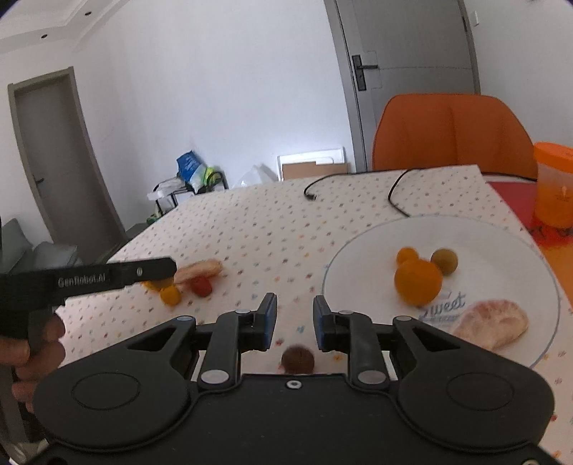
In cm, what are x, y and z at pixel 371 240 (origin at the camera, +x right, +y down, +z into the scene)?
(7.7, 0.4, 26.2)

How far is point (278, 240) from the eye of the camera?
0.364 metres

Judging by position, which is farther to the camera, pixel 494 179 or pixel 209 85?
pixel 209 85

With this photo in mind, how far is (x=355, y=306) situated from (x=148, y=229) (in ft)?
1.620

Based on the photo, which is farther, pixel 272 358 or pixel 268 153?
pixel 268 153

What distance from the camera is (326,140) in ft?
5.462

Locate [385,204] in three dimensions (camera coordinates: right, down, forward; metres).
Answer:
(0.138, -0.050, 0.390)

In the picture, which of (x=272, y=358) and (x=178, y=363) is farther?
(x=272, y=358)

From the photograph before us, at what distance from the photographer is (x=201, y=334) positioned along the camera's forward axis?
0.085m

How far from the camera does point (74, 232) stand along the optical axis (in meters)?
1.930

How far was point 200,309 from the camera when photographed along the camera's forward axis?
27.1 centimetres

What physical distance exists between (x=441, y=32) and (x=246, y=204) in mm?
1601

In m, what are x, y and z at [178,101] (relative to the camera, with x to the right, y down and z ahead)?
(-0.908, -1.057, 1.758)

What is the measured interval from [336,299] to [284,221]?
0.734ft

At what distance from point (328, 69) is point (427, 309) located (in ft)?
5.354

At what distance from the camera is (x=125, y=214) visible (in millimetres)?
2511

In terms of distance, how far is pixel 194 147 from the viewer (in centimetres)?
194.2

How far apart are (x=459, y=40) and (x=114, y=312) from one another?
1928 millimetres

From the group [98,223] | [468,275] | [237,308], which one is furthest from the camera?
[98,223]

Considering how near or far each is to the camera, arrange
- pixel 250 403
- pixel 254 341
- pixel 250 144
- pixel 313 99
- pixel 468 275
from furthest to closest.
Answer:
pixel 250 144 > pixel 313 99 > pixel 468 275 > pixel 254 341 > pixel 250 403

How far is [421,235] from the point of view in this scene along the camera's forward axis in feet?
0.858

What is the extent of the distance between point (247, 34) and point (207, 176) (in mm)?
1073

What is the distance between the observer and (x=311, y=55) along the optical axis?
1.386 meters
